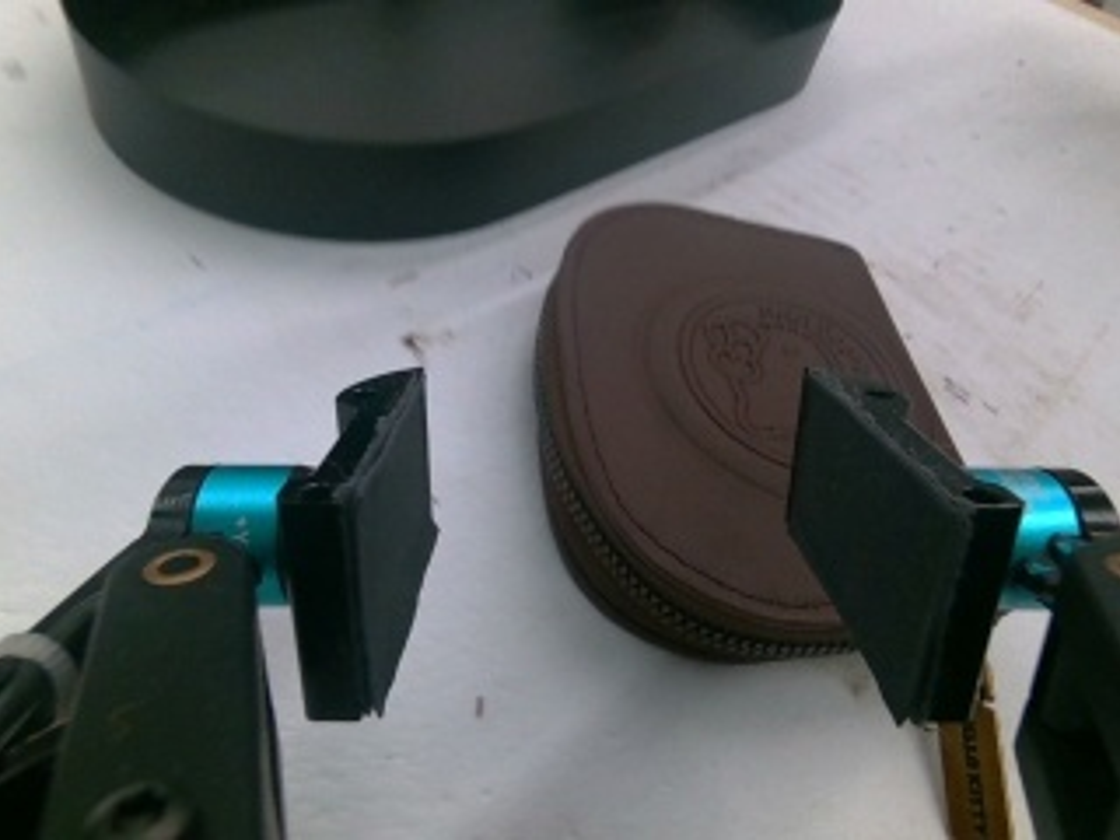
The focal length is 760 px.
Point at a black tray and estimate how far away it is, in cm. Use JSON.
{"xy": [330, 117], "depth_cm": 23.4}
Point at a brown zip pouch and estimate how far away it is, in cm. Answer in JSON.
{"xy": [701, 306], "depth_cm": 16.6}
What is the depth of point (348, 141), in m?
0.177
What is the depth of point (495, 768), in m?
0.125
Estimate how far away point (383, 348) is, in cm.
17.9
